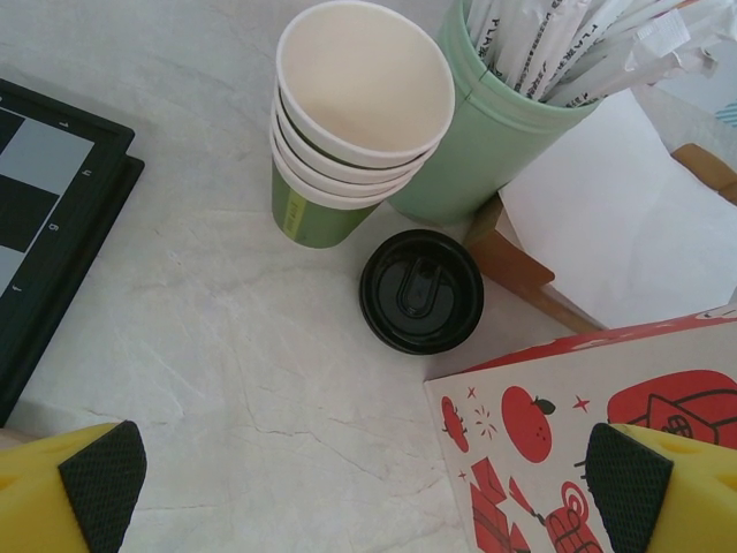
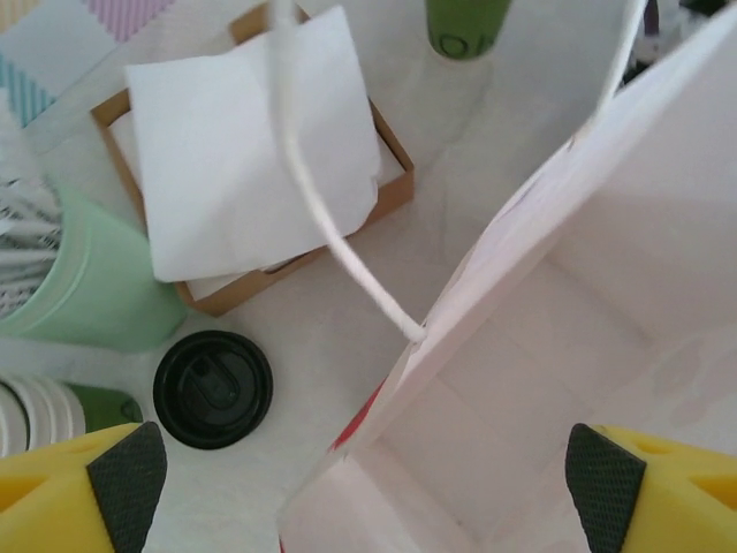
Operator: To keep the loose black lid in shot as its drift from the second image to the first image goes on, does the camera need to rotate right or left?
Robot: right
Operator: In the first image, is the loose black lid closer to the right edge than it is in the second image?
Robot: yes
